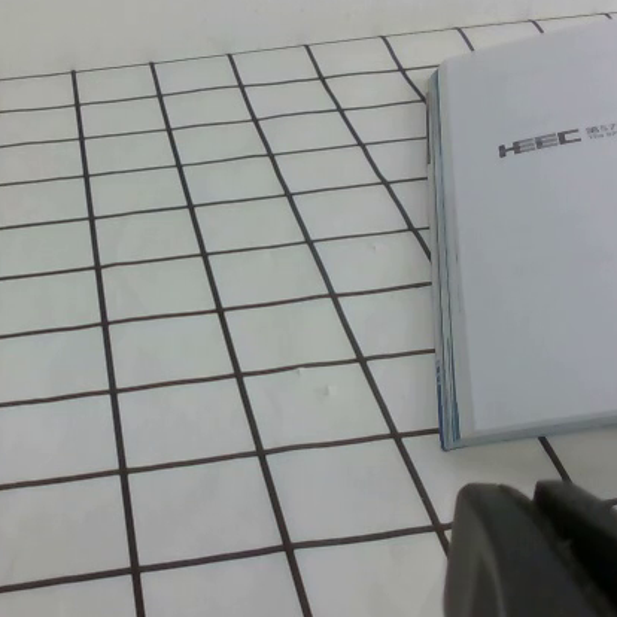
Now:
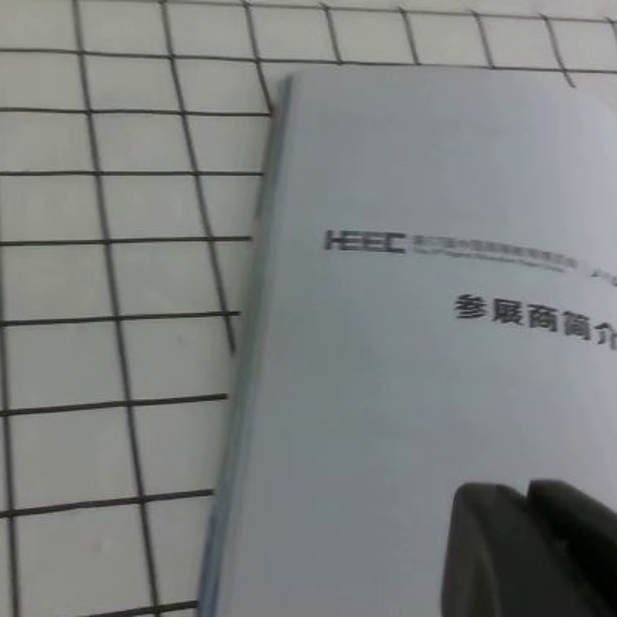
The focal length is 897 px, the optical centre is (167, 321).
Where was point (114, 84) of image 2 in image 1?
[273, 100]
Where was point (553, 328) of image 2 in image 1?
out of view
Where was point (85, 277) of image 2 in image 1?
[274, 219]
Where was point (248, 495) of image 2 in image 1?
[470, 349]
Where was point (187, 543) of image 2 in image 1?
[415, 386]
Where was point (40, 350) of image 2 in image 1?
[243, 267]
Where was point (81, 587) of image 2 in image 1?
[316, 423]
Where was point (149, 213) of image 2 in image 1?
[324, 173]
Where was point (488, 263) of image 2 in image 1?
out of view
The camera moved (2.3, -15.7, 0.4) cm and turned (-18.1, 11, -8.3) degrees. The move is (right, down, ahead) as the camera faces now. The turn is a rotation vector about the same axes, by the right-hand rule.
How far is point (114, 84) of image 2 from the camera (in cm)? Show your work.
Match in image 1: (273, 100)
Lens distortion: small
Without the rotation = (273, 100) rotated by (18.1, -11, 8.3) degrees = (159, -226)
Shift in y = -226 - 84 = -310 px
Pixels from centre = -226 - 321 = -547 px
Depth = (focal length · move down - pixels from centre · move ahead) / shift = (897 · (-15.7) - (-547) · 0.4) / (-310) = (-14082.9 - (-218.8)) / (-310) = -13864.1 / (-310) = 44.7 cm
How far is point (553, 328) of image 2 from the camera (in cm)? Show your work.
Match in image 1: out of view, so can't triangulate
Depth ≈ 40.6 cm
